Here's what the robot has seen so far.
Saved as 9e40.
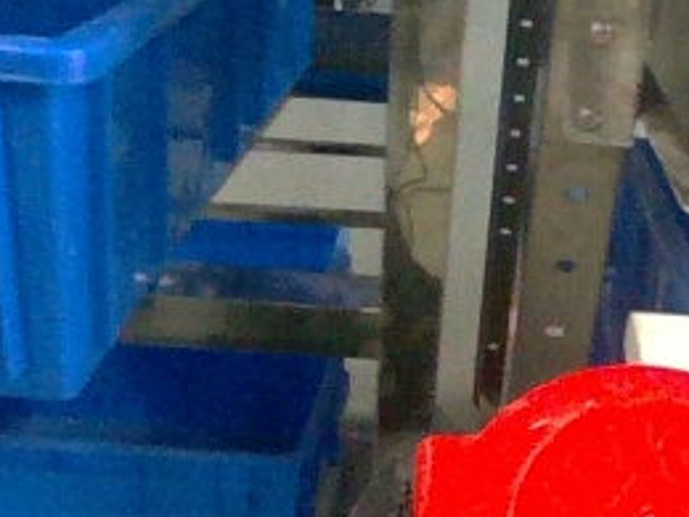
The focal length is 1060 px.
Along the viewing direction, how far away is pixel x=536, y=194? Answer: 63 cm.
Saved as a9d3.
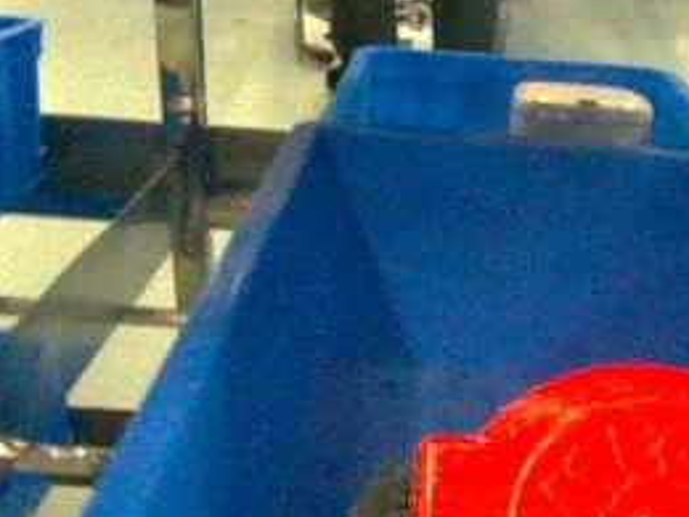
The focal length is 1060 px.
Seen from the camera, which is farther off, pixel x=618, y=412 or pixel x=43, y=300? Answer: Pixel x=43, y=300.
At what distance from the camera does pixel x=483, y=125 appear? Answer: 109 cm.
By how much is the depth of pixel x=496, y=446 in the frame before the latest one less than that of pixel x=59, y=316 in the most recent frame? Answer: 72 cm.
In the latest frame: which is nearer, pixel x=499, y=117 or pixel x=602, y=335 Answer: Pixel x=602, y=335.
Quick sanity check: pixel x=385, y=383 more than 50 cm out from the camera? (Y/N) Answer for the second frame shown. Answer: Y.
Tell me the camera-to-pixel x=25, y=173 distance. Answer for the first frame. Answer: 46 cm.
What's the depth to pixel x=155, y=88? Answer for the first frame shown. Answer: 56 cm.
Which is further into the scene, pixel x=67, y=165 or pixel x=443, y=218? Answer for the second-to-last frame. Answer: Pixel x=443, y=218.
